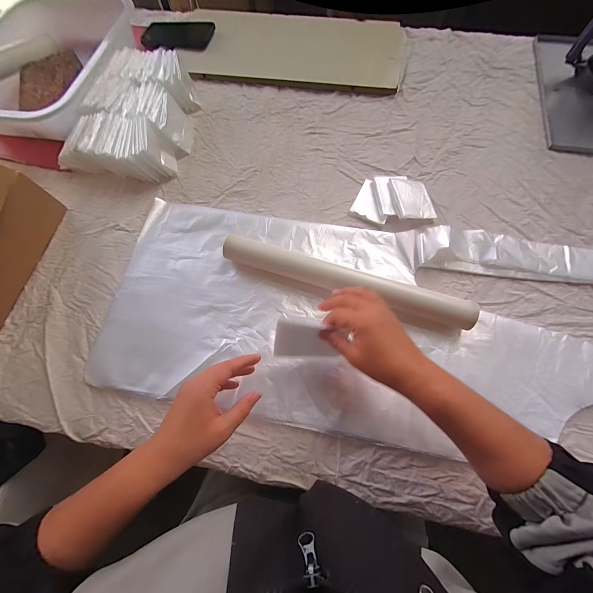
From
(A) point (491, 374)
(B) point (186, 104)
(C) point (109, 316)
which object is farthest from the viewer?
(B) point (186, 104)

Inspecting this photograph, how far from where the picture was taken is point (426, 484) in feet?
1.047

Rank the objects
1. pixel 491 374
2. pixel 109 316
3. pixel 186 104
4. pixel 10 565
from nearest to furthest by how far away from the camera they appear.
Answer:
1. pixel 10 565
2. pixel 491 374
3. pixel 109 316
4. pixel 186 104

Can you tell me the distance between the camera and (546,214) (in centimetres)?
43.9

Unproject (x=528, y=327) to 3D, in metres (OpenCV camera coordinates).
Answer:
(0.318, 0.042, 0.366)

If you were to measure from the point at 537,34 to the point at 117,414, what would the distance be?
1095 millimetres

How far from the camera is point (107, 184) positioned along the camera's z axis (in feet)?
1.596

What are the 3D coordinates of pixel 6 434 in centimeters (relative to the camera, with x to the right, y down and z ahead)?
(-48.9, 23.3, 45.0)

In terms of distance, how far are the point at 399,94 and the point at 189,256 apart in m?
0.537

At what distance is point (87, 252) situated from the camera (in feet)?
1.433

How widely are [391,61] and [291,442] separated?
0.764m

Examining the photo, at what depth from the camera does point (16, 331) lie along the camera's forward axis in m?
0.399

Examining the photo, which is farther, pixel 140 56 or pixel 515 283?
pixel 140 56

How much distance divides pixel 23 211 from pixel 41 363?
0.760 ft

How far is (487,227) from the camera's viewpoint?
17.25 inches

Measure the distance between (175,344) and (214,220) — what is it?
0.698ft

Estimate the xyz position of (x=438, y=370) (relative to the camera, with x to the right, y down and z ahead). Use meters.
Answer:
(0.138, 0.072, 0.260)

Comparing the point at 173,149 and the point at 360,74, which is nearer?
the point at 173,149

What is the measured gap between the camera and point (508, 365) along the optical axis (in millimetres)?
351

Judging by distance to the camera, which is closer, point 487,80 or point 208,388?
point 208,388

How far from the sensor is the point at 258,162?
1.642ft

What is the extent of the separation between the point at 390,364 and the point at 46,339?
0.473m

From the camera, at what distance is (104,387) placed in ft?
1.191
